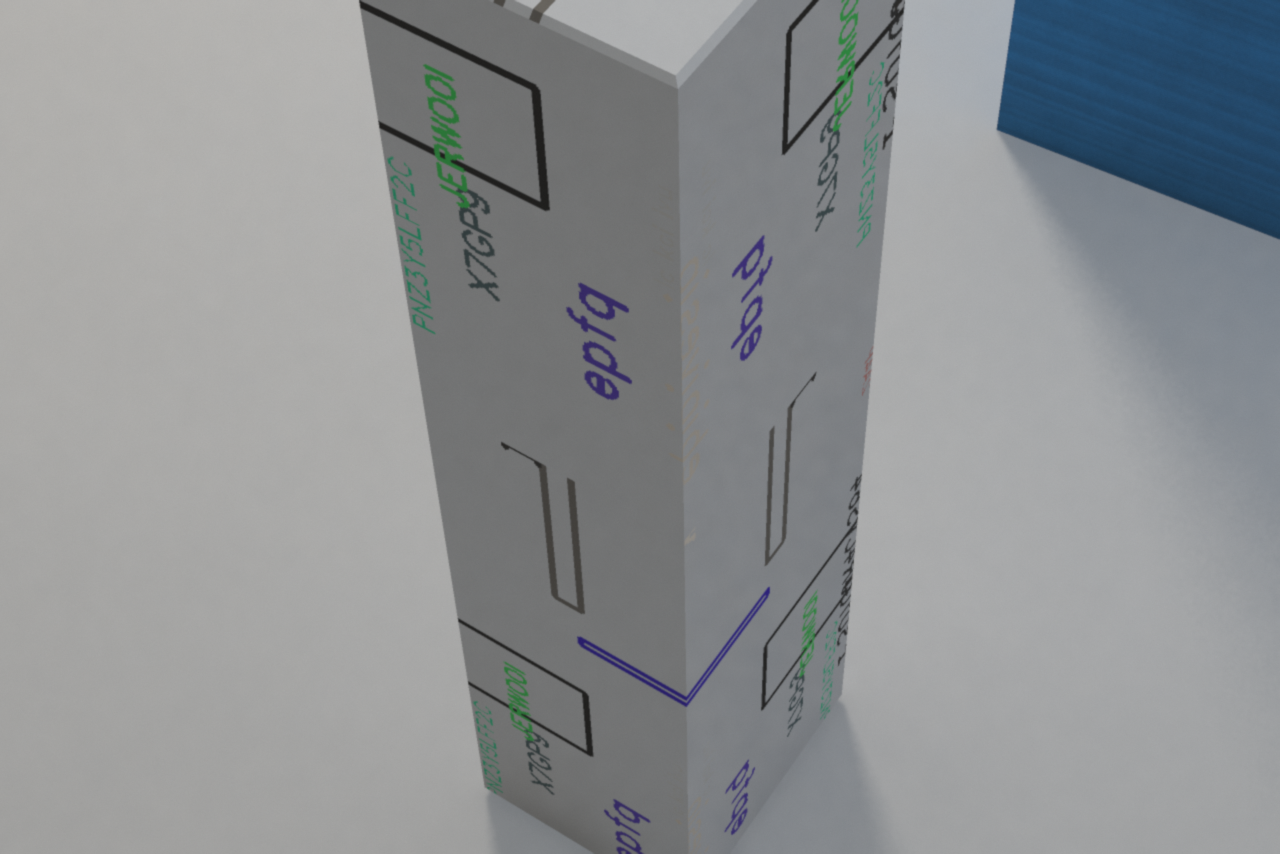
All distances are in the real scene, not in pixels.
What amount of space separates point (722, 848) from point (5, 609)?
0.138m

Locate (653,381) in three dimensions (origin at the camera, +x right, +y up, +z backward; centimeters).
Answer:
(0.2, 0.5, -28.2)

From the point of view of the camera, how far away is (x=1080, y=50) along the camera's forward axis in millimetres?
467

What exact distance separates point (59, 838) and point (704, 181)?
20.6 cm

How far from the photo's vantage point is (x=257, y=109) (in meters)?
0.504

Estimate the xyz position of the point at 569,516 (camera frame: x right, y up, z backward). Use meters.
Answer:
(-0.009, -0.012, -0.320)

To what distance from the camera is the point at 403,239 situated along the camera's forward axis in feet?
0.961

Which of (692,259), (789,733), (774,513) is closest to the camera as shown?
(692,259)

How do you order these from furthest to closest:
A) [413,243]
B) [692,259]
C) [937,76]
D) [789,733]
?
[937,76]
[789,733]
[413,243]
[692,259]

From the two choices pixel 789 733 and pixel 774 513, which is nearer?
pixel 774 513

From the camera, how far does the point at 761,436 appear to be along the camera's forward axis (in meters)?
0.314

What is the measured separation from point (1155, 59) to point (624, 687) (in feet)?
0.603

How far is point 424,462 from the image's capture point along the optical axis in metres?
0.450

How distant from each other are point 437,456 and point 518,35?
9.3 cm

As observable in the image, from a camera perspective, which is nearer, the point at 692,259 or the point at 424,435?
the point at 692,259

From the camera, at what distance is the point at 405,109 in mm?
272

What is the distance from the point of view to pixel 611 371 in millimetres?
286

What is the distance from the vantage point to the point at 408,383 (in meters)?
0.461

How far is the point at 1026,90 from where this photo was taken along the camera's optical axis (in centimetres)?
48.3

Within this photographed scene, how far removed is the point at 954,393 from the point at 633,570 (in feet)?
0.498

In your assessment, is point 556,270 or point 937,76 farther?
point 937,76

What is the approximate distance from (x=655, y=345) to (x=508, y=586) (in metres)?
0.080

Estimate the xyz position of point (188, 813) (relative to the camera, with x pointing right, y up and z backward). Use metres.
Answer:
(-0.076, -0.065, -0.409)
